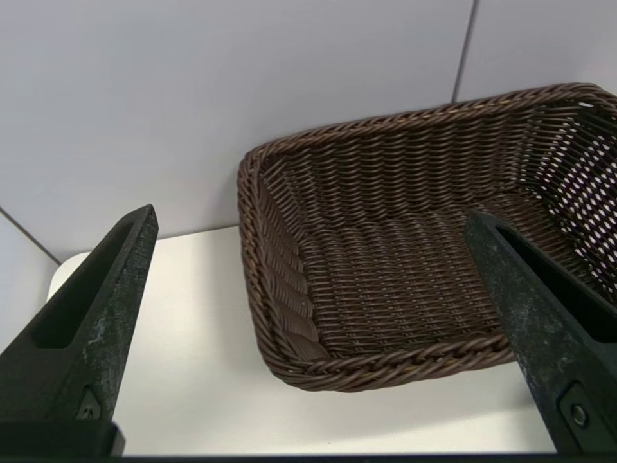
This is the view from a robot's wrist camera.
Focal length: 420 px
Is the point at (311,215) nearer the camera than the point at (92,63), or is it the reverse? Answer: the point at (92,63)
Which sits in front relative to the camera, the point at (13,395) or the point at (19,193)? Answer: the point at (13,395)
From where the camera stands, is the point at (402,234) or the point at (421,415) closer? Answer: the point at (421,415)
From the camera, how far is the point at (363,426)? Answer: 0.307 m
Roughly how far is the point at (311,215) from the point at (363,426) in the actual scene? Answer: 0.180 m
